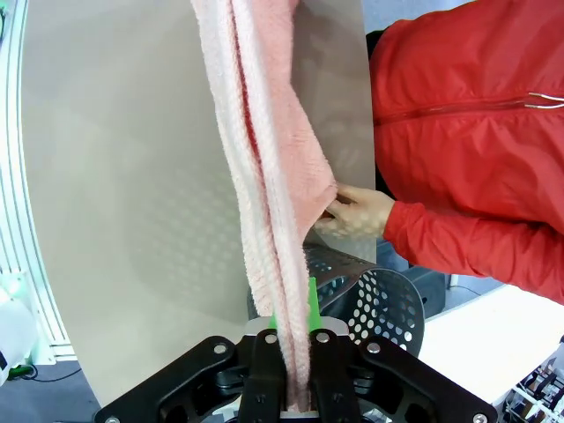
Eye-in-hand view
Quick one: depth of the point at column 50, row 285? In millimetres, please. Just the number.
431
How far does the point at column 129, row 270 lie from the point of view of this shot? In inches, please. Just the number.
18.5
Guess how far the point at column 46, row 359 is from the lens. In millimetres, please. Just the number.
561
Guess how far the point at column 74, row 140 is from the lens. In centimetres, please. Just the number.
40.6
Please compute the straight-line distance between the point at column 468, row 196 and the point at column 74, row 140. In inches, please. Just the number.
23.6
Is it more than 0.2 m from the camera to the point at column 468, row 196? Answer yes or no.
yes
